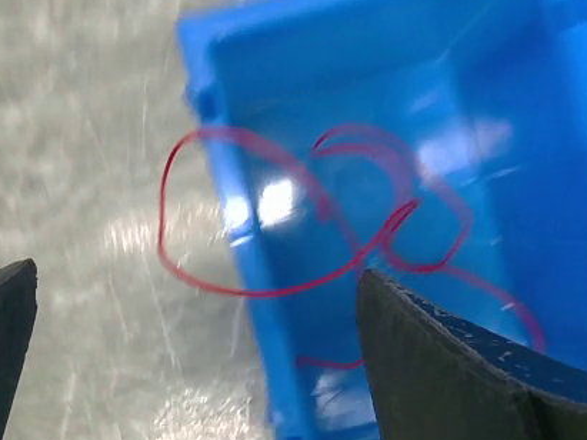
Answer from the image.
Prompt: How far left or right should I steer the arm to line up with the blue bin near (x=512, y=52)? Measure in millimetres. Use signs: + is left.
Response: -135

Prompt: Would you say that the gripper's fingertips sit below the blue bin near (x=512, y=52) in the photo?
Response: yes

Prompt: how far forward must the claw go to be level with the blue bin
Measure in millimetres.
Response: 132

